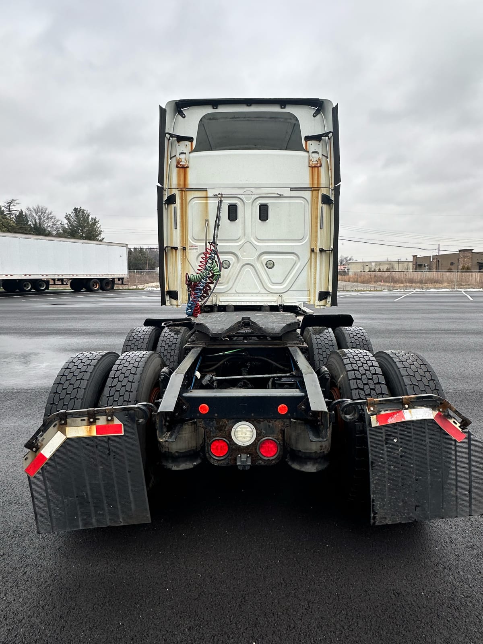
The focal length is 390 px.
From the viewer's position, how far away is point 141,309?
16.6 meters

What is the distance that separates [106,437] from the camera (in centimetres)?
216

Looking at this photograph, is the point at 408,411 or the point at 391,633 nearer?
the point at 391,633

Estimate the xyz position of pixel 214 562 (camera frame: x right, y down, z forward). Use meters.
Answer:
(-0.15, 1.35, 2.20)

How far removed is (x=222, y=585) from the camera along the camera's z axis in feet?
6.70

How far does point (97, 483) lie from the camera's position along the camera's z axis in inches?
86.5

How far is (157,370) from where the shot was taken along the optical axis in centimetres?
293

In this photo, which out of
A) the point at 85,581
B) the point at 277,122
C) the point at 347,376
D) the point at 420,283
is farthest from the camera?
the point at 420,283

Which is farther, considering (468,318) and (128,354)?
(468,318)

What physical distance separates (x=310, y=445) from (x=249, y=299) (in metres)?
2.60

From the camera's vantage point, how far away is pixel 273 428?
239 centimetres

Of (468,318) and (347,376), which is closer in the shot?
(347,376)

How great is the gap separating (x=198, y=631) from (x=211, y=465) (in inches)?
61.9

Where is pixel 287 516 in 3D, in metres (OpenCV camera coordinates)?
(0.31, 1.29, 2.61)

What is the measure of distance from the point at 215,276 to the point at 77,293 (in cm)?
2770

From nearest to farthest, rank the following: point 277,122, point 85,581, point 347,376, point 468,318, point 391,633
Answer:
1. point 391,633
2. point 85,581
3. point 347,376
4. point 277,122
5. point 468,318

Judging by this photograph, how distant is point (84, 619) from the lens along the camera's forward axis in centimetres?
186

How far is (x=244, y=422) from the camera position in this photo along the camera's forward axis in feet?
7.75

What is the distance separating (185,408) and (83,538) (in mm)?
1076

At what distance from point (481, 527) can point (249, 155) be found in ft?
13.4

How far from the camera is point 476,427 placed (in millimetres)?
3984

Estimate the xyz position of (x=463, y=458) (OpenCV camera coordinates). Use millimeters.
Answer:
(1253, 768, 2211)

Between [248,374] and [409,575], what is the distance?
6.55 feet
